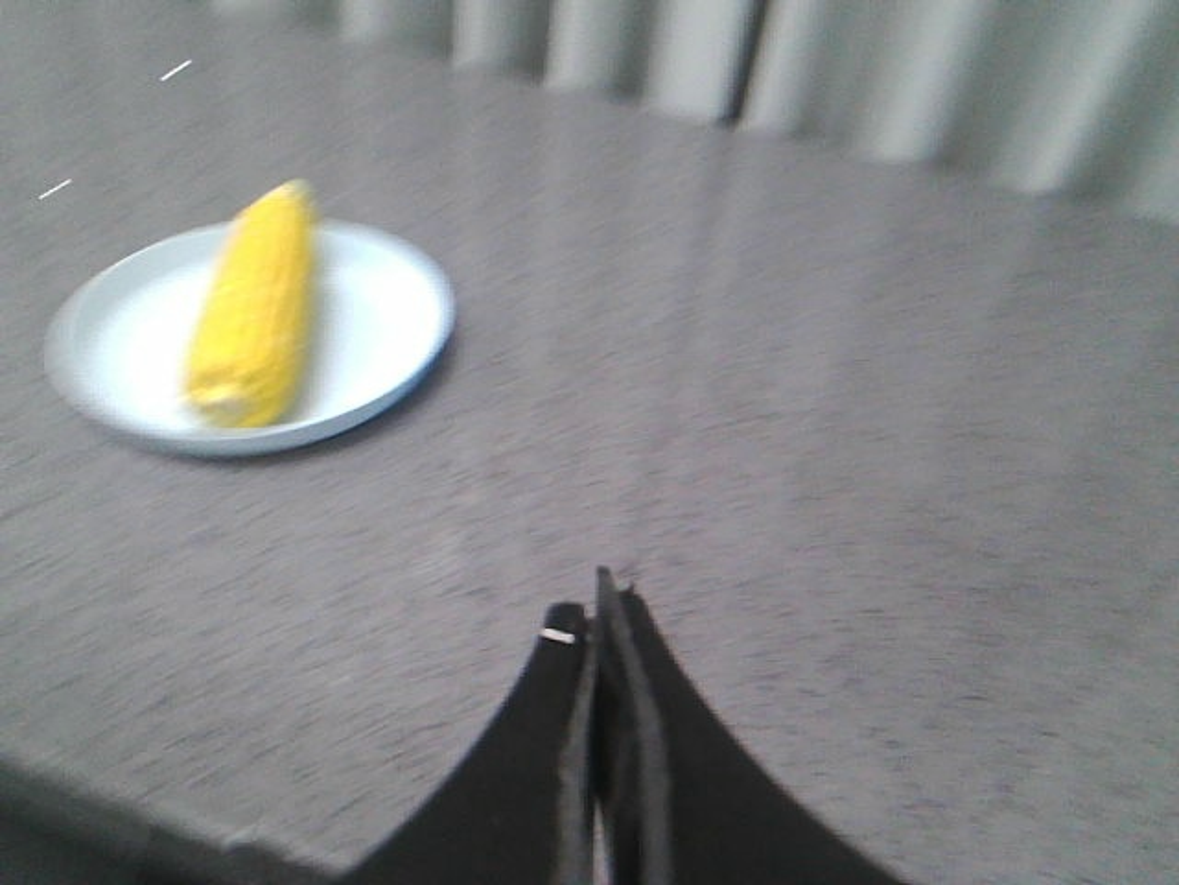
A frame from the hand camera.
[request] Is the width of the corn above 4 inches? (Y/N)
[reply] N
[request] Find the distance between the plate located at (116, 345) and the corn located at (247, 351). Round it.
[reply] 4 inches
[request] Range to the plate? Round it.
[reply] 18 inches
